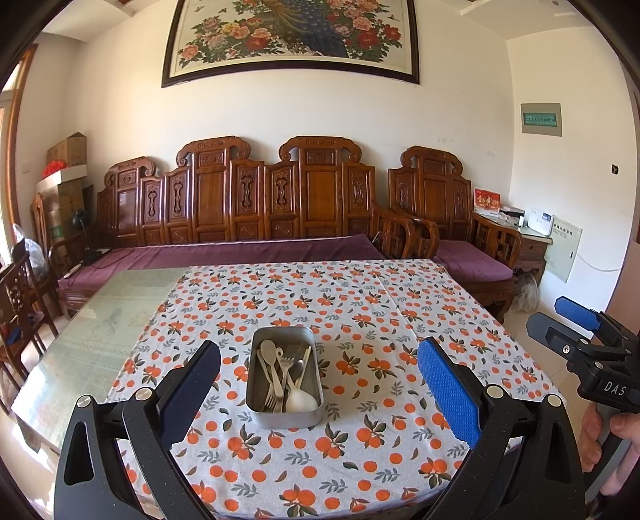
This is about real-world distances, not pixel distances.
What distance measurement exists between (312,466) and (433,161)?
1820mm

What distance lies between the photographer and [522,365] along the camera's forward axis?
423 mm

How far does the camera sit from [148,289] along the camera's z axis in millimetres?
710

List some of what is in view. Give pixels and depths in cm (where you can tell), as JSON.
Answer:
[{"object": "metal tin", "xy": [285, 416], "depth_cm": 32.1}, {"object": "orange-print tablecloth", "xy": [359, 312], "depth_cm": 64.6}, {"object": "worktop", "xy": [91, 339]}, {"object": "utensils", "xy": [285, 373], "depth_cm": 43.2}]

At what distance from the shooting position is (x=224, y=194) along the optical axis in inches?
56.16

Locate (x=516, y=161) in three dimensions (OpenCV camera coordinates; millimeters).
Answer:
(1771, -1002, 1515)

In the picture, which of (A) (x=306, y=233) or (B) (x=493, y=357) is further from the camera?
(A) (x=306, y=233)

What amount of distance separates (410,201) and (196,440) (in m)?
1.684

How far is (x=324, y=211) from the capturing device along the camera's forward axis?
151.5cm

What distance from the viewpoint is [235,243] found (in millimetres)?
1420

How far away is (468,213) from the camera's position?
62.69 inches

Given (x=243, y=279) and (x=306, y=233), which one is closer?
(x=243, y=279)

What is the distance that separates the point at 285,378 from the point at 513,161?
245.5 cm

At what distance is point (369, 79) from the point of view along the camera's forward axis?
49.74 inches

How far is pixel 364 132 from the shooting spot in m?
1.429

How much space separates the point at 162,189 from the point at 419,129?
1.848 metres

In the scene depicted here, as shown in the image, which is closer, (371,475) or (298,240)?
(371,475)

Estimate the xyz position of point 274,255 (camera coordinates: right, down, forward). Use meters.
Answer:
(-0.237, -0.085, 1.266)
